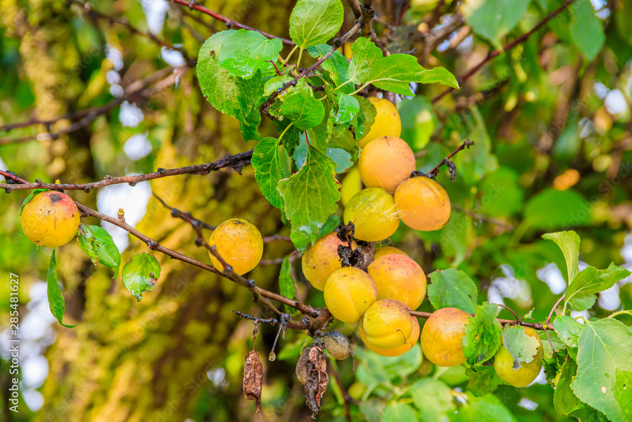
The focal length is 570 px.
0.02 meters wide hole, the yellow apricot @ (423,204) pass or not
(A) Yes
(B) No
B
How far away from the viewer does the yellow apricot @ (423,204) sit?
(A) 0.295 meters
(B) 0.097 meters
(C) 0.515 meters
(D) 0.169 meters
A
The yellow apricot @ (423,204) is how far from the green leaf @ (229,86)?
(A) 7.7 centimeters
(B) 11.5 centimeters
B
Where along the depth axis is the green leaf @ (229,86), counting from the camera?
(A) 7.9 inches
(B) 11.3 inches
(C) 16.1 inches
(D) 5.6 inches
B
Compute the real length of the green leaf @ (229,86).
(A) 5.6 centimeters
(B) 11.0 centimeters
A
